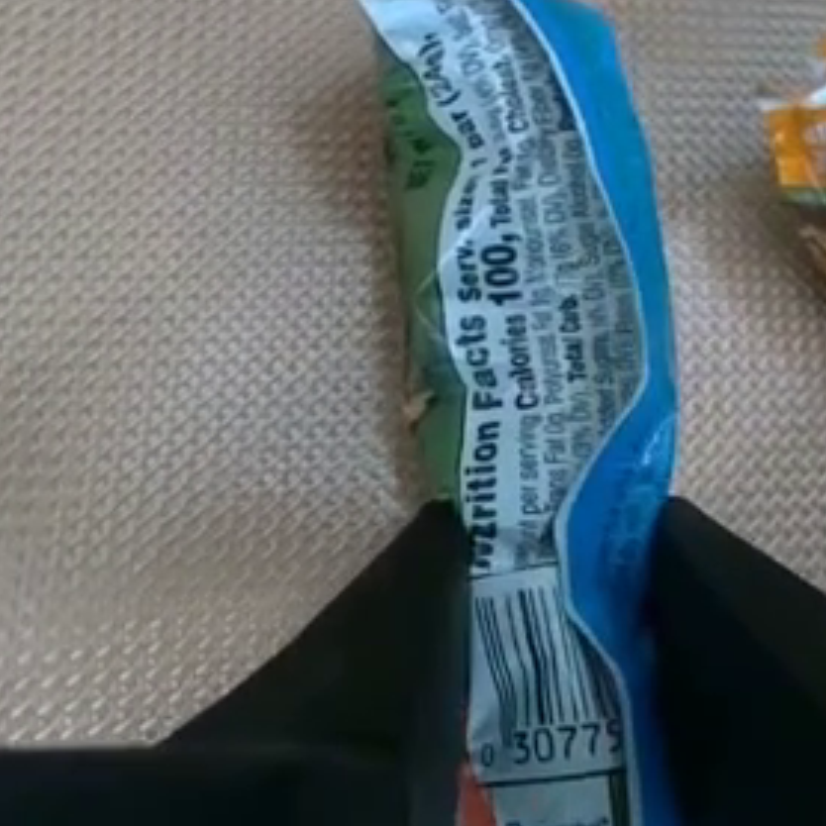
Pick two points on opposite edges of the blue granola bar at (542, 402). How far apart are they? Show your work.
True size: about 2.7 cm
Endpoints: (415, 422), (673, 383)
Size in pixels = sqrt((673 - 415)^2 + (422 - 383)^2) = 261 px
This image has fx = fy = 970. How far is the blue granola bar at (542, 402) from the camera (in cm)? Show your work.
Distance = focal length * true size / size in pixels = 970 * 2.7 / 261 = 10.0 cm
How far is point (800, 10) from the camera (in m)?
0.144
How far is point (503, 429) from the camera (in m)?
0.097
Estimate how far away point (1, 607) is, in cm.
10.3
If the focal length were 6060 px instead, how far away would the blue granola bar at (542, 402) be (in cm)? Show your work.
Distance = focal length * true size / size in pixels = 6060 * 2.7 / 261 = 62.7 cm
